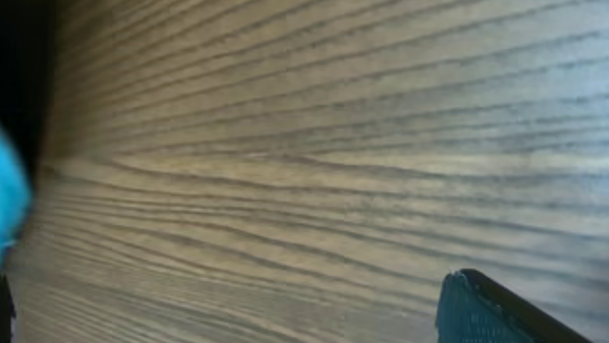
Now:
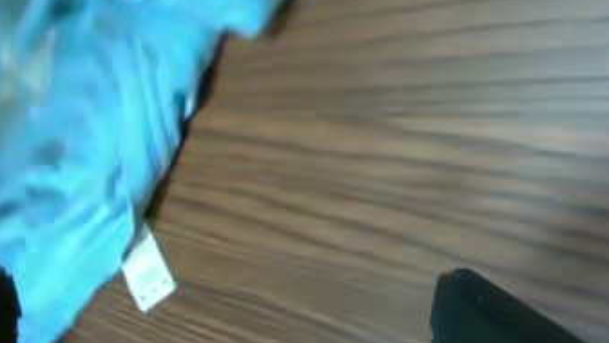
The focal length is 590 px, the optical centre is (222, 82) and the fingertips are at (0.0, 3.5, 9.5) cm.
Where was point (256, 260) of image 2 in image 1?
[230, 283]
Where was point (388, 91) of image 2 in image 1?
[324, 132]
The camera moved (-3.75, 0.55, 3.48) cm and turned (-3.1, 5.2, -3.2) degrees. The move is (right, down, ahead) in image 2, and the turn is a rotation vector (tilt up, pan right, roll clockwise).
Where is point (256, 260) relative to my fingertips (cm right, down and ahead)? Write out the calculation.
Match in image 1: (230, 283)
Lens distortion: small
Without the rotation = (230, 283) rotated by (3.1, -5.2, 3.2) degrees = (166, 247)
Shift in x = 166 − 256 = -90 px
Pixels from centre = 166 − 222 = -56 px
Depth = (focal length × move right − pixels from centre × move ahead) / shift = (590 × (-3.75) − (-56) × 3.48) / (-90) = (-2212.5 − (-194.88)) / (-90) = -2017.62 / (-90) = 22.4 cm
Right of the camera = (x − centre x) × depth / focal length = (256 − 222) × 22.4 / 590 = 1.3 cm
Down from the camera = (y − centre y) × depth / focal length = (260 − 82) × 22.4 / 590 = 6.8 cm
From the fingertips = (right, down, depth) − fingertips = (1.3, 6.8, 22.4) − (0.0, 3.5, 9.5) = (1.3, 3.3, 12.9) cm
Between the fingers? no
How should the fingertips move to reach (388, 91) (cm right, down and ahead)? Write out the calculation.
Match in image 1: (324, 132)
Lens distortion: small
Without the rotation = (324, 132) rotated by (3.1, -5.2, 3.2) degrees = (267, 104)
Shift in x = 267 − 388 = -121 px
Pixels from centre = 267 − 222 = 45 px
Depth = (focal length × move right − pixels from centre × move ahead) / shift = (590 × (-3.75) − 45 × 3.48) / (-121) = (-2212.5 − 156.6) / (-121) = -2369.1 / (-121) = 19.6 cm
Right of the camera = (x − centre x) × depth / focal length = (388 − 222) × 19.6 / 590 = 5.5 cm
Down from the camera = (y − centre y) × depth / focal length = (91 − 82) × 19.6 / 590 = 0.3 cm
From the fingertips = (right, down, depth) − fingertips = (5.5, 0.3, 19.6) − (0.0, 3.5, 9.5) = (5.5, -3.2, 10.1) cm
Between the fingers? no
